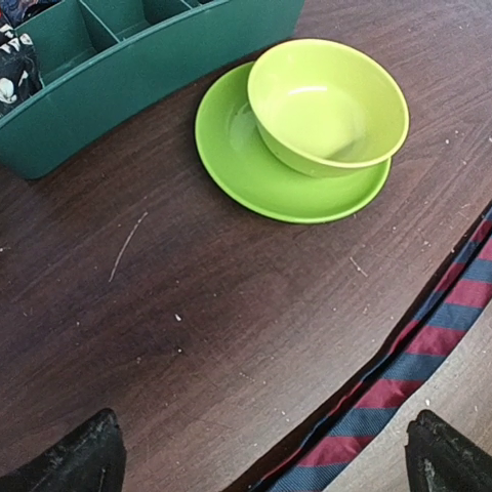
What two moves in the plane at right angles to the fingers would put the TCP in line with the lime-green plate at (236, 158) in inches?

left by 0.9 / up by 2.0

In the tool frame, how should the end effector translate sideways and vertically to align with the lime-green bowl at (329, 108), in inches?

right by 2.0 / up by 3.5

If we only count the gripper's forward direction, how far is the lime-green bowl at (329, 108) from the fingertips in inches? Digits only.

8.5

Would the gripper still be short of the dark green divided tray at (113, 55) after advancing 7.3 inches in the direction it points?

no

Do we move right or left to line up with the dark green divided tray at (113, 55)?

left

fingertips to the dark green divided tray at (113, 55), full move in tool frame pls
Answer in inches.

left by 3.7 / up by 5.0 / forward by 5.7

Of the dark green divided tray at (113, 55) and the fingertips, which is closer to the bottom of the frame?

the fingertips

